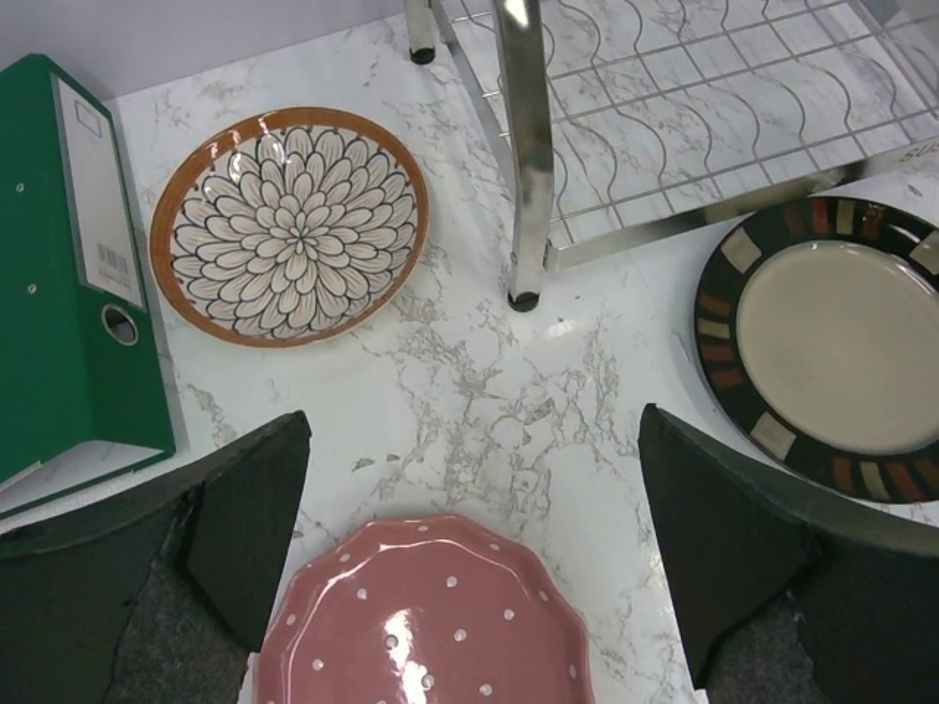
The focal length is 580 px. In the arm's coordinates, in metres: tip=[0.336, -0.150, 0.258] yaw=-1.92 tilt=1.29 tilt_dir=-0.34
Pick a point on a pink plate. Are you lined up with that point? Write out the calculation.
Pink plate: at (435, 609)
Where the gripper would land if lowered vertically: (488, 527)
Gap right in the picture ≈ -0.033 m
Gap up in the picture ≈ -0.046 m
Picture right, in the arm's axes = (cos(yaw), sin(yaw)) = (cos(-1.92), sin(-1.92)) = (-0.342, -0.940)
Picture up, in the arm's axes = (-sin(yaw), cos(yaw)) = (0.940, -0.342)
Move = gap right × picture right + gap up × picture up = -0.033 × (-0.342, -0.940) + (-0.046) × (0.940, -0.342) = (-0.032, 0.047) m
Target = tip + move = (0.336, -0.150) + (-0.032, 0.047) = (0.304, -0.103) m
Distance to move = √((-0.032)² + 0.047²) = 0.057 m
Lined up (within 0.02 m)? 0.057 ≥ 0.02, so no
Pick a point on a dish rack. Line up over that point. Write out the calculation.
Dish rack: at (672, 116)
Where the gripper would land if lowered vertically: (488, 527)
Gap right in the picture ≈ 0.161 m
Gap up in the picture ≈ 0.336 m
Picture right, in the arm's axes = (cos(yaw), sin(yaw)) = (cos(-1.92), sin(-1.92)) = (-0.342, -0.940)
Picture up, in the arm's axes = (-sin(yaw), cos(yaw)) = (0.940, -0.342)
Move = gap right × picture right + gap up × picture up = 0.161 × (-0.342, -0.940) + 0.336 × (0.940, -0.342) = (0.261, -0.266) m
Target = tip + move = (0.336, -0.150) + (0.261, -0.266) = (0.597, -0.416) m
Distance to move = √(0.261² + (-0.266)²) = 0.373 m
Lined up before the move (within 0.02 m)? 0.373 ≥ 0.02, so no
